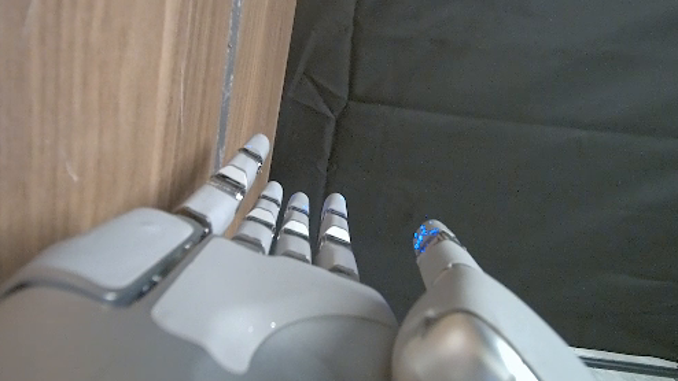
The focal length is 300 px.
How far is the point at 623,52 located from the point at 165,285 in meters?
0.658

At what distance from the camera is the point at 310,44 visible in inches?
17.81

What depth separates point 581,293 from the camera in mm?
601

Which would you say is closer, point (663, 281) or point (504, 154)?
point (504, 154)

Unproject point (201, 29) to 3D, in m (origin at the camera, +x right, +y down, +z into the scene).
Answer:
(-0.074, -0.080, 0.157)

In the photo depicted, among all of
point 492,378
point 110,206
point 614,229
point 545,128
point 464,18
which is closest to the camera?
point 492,378

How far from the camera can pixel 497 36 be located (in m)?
0.468

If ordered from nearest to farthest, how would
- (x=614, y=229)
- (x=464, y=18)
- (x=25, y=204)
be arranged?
(x=25, y=204)
(x=464, y=18)
(x=614, y=229)

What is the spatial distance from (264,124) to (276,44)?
8.8 cm

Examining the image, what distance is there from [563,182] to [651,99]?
6.43 inches

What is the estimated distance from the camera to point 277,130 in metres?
0.484

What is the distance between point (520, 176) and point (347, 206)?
289 mm

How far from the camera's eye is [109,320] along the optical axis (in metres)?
0.049

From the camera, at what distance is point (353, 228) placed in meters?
0.537

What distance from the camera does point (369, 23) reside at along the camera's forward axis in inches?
17.76

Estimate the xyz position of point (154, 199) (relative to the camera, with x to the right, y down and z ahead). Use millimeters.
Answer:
(-90, 4, 142)

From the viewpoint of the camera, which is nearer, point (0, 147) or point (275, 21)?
point (0, 147)

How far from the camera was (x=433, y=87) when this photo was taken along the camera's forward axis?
483 millimetres

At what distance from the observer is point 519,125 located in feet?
1.664

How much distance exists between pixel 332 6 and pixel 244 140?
0.264m

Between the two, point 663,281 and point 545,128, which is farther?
point 663,281

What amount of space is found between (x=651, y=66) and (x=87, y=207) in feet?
2.303

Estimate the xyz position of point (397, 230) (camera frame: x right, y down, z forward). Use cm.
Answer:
(10.0, 6.5, 54.5)
